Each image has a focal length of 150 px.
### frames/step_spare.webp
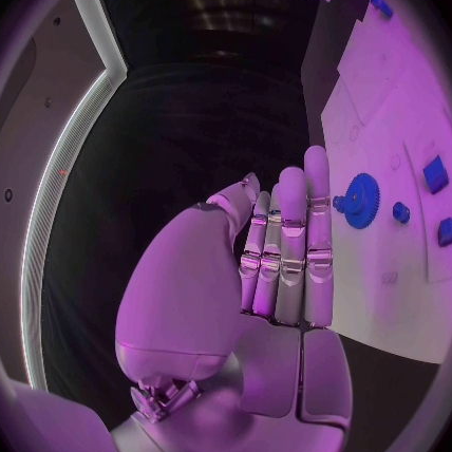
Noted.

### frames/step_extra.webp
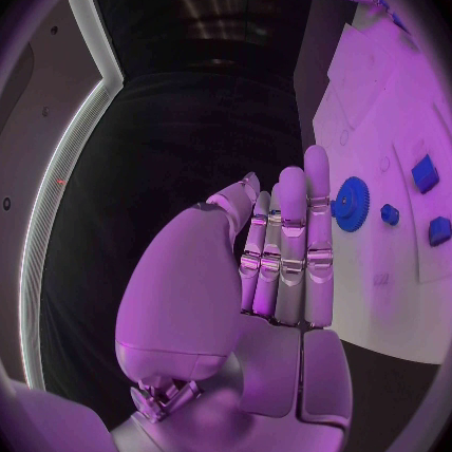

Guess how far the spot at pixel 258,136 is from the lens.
0.757 m.
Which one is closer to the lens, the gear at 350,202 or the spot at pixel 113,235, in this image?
The gear at 350,202.
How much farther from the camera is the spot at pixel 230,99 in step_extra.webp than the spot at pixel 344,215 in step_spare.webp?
0.649 m.
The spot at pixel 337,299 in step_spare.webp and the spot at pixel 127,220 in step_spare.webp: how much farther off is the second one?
0.470 m.
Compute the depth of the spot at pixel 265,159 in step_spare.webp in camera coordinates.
0.689 m.
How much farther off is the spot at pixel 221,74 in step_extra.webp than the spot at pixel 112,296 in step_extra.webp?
0.337 m.
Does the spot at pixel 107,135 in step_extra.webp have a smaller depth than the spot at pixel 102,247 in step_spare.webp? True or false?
False.
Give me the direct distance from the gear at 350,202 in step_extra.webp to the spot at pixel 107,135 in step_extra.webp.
1.398 m.
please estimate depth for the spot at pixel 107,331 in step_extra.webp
0.501 m.
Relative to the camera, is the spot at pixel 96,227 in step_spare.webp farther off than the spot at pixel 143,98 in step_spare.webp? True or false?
False.
